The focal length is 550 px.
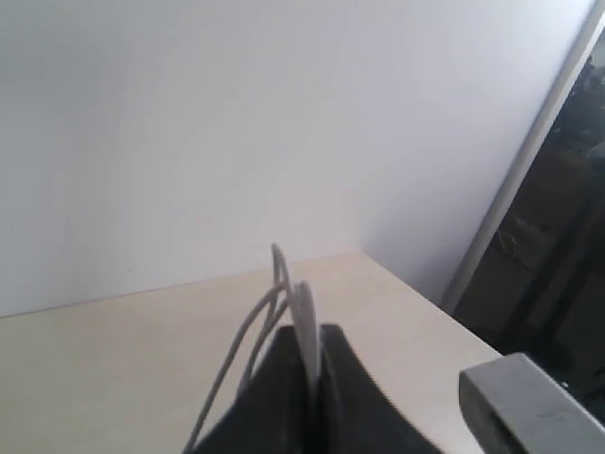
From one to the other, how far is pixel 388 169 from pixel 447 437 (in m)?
0.507

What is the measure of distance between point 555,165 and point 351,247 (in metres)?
2.737

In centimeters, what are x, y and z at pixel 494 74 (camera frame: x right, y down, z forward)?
(39.4, -31.2, 113.5)

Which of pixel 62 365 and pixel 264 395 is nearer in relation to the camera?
pixel 264 395

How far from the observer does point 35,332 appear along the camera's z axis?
666mm

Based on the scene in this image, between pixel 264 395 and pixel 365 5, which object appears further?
pixel 365 5

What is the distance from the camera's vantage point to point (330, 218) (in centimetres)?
101.7

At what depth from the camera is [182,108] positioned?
0.671 m

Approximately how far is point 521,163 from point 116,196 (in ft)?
3.635

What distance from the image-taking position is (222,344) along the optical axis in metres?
0.753

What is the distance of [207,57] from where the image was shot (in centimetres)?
65.6

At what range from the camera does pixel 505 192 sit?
1476 mm

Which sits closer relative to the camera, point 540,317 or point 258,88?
point 258,88

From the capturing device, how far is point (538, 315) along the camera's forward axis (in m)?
2.737

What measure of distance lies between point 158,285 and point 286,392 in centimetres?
75.4

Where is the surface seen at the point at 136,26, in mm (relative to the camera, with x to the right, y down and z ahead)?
(-174, -210, 579)

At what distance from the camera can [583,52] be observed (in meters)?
1.317
